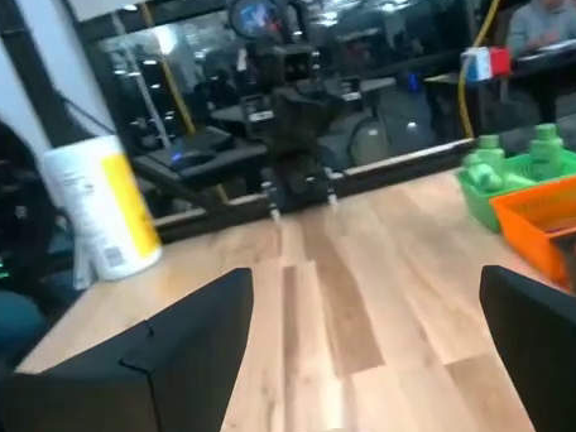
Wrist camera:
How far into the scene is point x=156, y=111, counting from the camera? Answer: 3.51 m
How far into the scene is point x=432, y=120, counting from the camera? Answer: 3.52 m
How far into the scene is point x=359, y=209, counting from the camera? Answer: 0.68 m
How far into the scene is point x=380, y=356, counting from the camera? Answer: 0.35 m
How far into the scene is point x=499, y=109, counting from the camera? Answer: 3.00 m
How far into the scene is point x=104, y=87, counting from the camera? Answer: 3.44 m
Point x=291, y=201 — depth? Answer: 0.76 m
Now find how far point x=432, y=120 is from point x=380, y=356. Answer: 3.54 m
